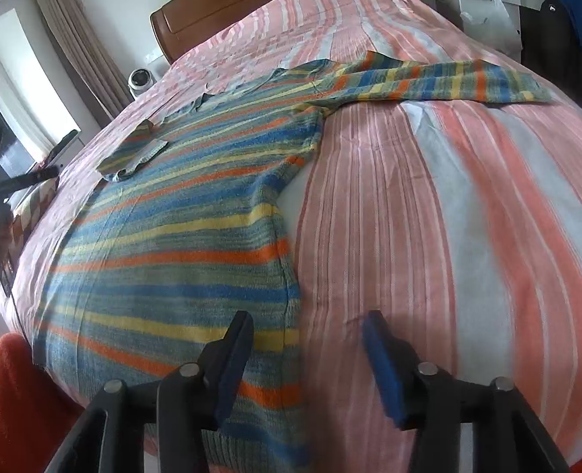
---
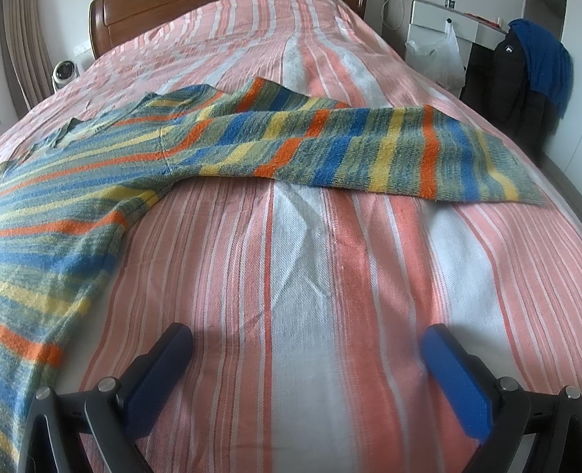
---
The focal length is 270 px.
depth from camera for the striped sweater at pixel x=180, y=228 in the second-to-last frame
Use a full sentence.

The estimated depth of the striped sweater at pixel x=180, y=228 in the second-to-last frame from the camera is 19.8 centimetres.

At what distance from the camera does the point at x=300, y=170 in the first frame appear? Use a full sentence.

The distance from the camera to the point at x=300, y=170 in the first frame is 20.4 centimetres.

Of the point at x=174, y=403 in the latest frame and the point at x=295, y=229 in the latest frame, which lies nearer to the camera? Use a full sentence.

From the camera's viewpoint, the closer of the point at x=174, y=403 in the latest frame and the point at x=295, y=229 in the latest frame is the point at x=174, y=403 in the latest frame.

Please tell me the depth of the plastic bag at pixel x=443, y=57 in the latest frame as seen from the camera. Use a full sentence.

The plastic bag at pixel x=443, y=57 in the latest frame has a depth from the camera of 103.5 centimetres.

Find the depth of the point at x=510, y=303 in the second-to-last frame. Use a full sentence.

The depth of the point at x=510, y=303 in the second-to-last frame is 9.5 centimetres.

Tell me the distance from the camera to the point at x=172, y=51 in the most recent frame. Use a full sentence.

From where the picture was taken, the point at x=172, y=51 in the most recent frame is about 73.2 centimetres away.

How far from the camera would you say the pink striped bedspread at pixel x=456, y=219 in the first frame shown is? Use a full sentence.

The z-distance from the camera to the pink striped bedspread at pixel x=456, y=219 in the first frame shown is 13.5 centimetres.

